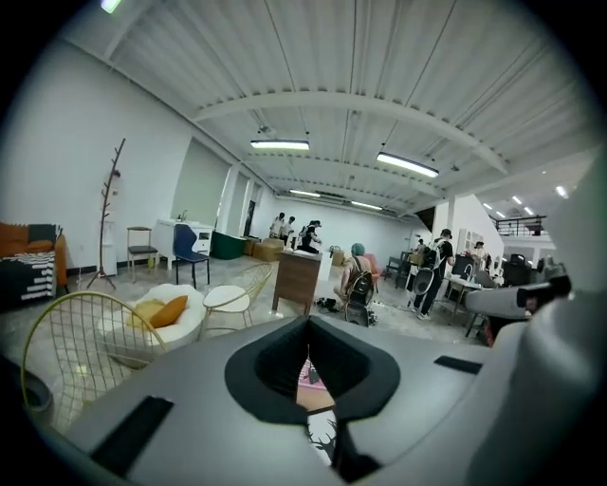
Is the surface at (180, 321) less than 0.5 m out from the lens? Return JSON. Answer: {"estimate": false}
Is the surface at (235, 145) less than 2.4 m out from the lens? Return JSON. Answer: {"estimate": false}
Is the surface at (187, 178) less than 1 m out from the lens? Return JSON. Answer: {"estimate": false}
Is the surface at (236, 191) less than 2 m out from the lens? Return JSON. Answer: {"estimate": false}
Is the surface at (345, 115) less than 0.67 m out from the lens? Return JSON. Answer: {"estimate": false}
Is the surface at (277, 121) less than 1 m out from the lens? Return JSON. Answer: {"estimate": false}
